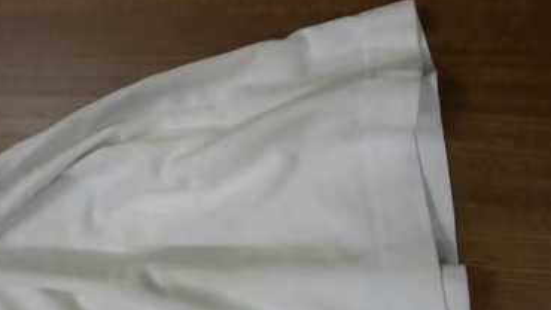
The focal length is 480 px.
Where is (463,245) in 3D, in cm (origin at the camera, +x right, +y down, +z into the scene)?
(8.6, 4.1, 22.0)

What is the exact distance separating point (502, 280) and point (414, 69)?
0.342 ft

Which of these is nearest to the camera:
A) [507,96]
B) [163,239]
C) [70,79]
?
[507,96]

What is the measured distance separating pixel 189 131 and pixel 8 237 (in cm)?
12.9

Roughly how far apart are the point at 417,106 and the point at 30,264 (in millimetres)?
228

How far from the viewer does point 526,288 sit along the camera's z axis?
0.693 ft

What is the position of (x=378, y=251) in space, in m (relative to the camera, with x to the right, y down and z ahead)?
(0.049, 0.046, 0.227)

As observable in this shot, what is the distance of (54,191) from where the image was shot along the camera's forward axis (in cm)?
27.2

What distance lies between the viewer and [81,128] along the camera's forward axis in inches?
10.74

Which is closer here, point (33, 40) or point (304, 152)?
point (304, 152)

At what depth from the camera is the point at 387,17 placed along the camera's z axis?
236mm

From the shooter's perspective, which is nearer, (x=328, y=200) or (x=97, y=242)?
(x=328, y=200)

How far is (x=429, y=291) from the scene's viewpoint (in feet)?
0.72

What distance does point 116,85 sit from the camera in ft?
0.89

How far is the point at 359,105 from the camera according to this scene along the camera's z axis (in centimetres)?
23.7

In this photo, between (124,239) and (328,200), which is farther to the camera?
(124,239)

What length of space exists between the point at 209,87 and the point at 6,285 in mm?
166

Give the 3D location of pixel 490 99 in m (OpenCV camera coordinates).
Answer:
(0.098, -0.025, 0.225)

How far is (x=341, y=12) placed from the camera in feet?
0.81

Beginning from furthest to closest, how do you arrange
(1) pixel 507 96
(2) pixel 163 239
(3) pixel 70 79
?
(3) pixel 70 79, (2) pixel 163 239, (1) pixel 507 96

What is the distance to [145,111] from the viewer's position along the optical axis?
264mm

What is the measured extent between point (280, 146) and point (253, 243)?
0.05 meters

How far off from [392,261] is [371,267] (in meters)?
0.01
